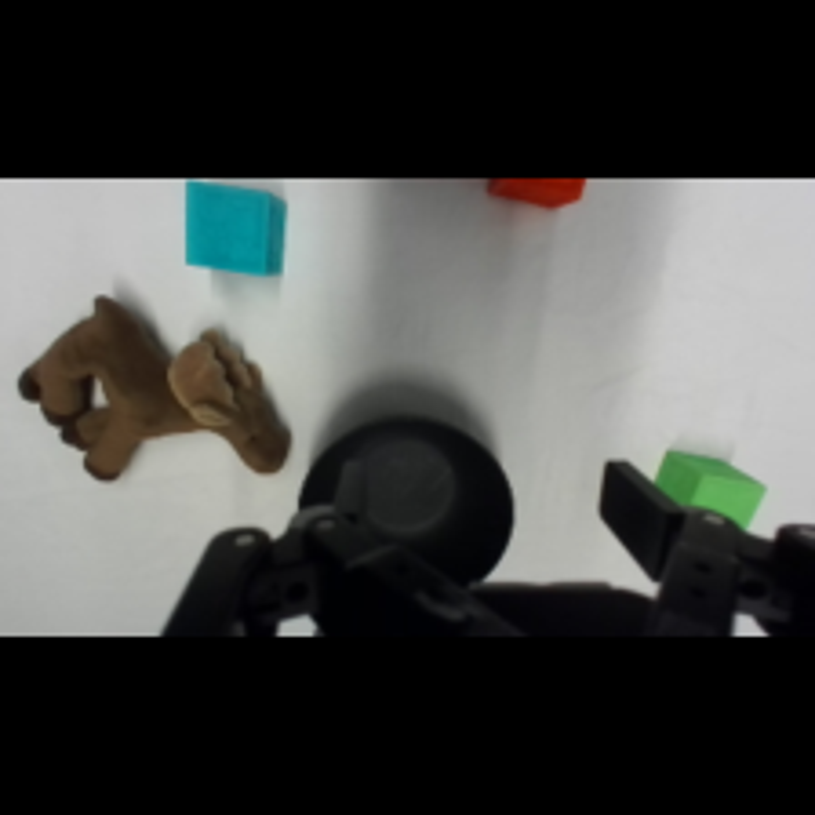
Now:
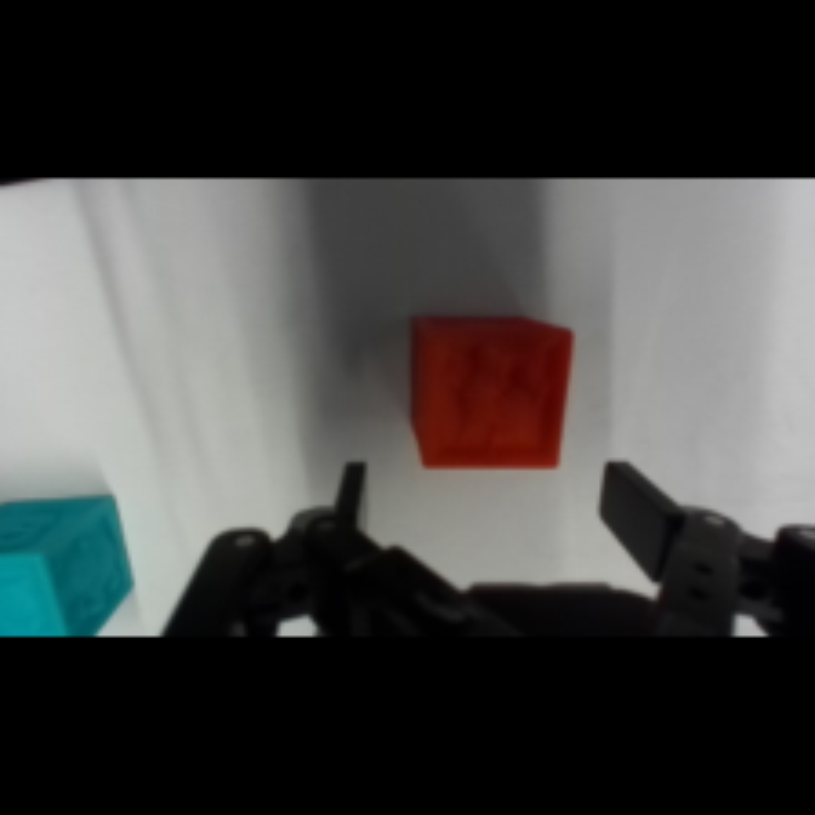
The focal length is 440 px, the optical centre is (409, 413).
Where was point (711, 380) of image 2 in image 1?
[677, 202]
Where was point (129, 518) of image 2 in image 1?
[292, 222]
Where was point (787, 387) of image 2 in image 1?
[724, 218]
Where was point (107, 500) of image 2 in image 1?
[284, 203]
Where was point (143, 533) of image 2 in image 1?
[298, 235]
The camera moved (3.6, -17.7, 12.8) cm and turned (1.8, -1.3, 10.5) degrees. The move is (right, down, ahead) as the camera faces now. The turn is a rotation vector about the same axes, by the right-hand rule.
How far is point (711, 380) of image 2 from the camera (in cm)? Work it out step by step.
Match in image 1: (677, 202)
Lens distortion: small
With the camera's turn undone = (677, 202) rotated by (-1.8, 1.3, -10.5) degrees = (645, 170)
Disparity in y = 170 − 380 = -210 px
Pixels from centre = 170 − 413 = -243 px
Depth = (focal length × move down − pixels from centre × move ahead) ÷ disparity = (440 × (-17.7) − (-243) × 12.8) ÷ (-210) = (-7788 − (-3110.4)) ÷ (-210) = -4677.6 ÷ (-210) = 22.3 cm
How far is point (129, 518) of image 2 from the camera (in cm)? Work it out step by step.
Match in image 1: (292, 222)
Lens distortion: small
With the camera's turn undone = (292, 222) rotated by (-1.8, 1.3, -10.5) degrees = (273, 262)
Disparity in y = 262 − 518 = -256 px
Pixels from centre = 262 − 413 = -151 px
Depth = (focal length × move down − pixels from centre × move ahead) ÷ disparity = (440 × (-17.7) − (-151) × 12.8) ÷ (-256) = (-7788 − (-1932.8)) ÷ (-256) = -5855.2 ÷ (-256) = 22.9 cm
